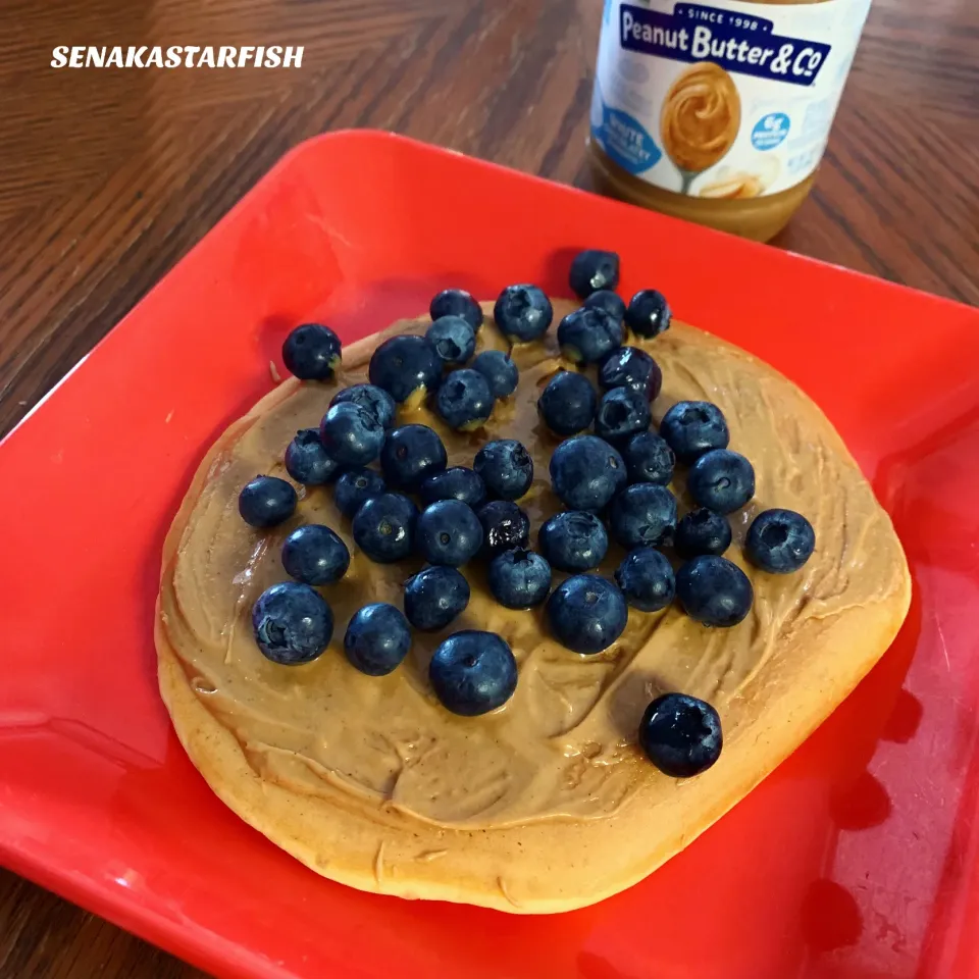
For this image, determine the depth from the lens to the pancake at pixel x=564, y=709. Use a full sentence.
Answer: The pancake at pixel x=564, y=709 is at a depth of 26.9 centimetres.
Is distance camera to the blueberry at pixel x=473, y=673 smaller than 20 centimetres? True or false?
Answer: False
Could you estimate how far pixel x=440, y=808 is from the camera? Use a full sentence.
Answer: Seen from the camera, pixel x=440, y=808 lies at a depth of 25.8 centimetres.
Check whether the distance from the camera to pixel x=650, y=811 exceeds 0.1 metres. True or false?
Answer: True
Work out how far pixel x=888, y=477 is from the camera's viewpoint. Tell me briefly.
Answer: In camera coordinates, pixel x=888, y=477 has a depth of 32.1 centimetres.
